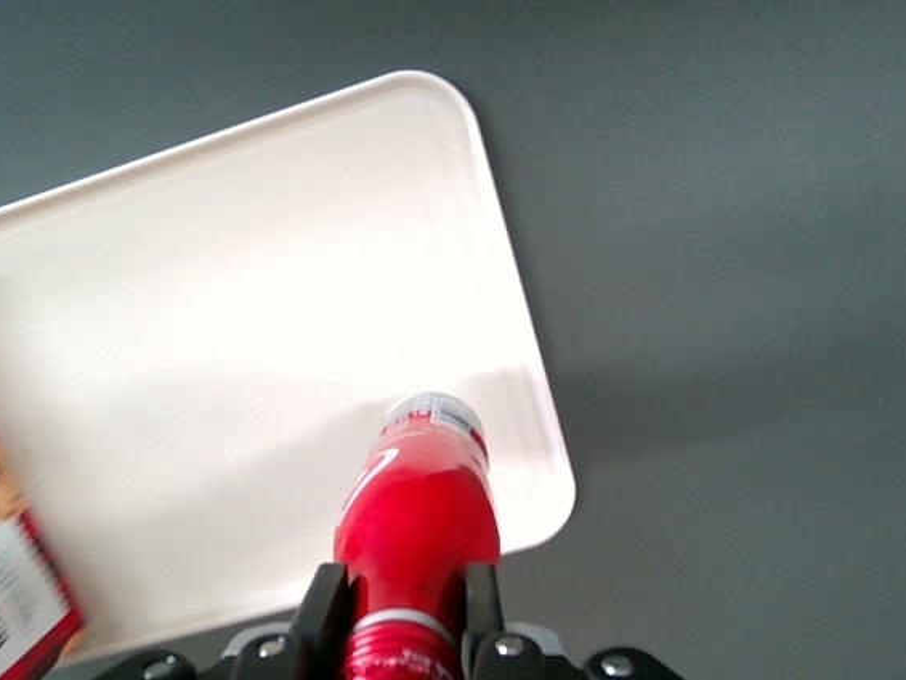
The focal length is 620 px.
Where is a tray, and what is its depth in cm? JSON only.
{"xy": [190, 329], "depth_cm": 34.1}
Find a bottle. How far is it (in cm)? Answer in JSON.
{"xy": [417, 520], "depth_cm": 15.8}
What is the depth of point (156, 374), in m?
0.347
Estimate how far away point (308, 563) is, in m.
0.373
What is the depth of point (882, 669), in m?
0.380
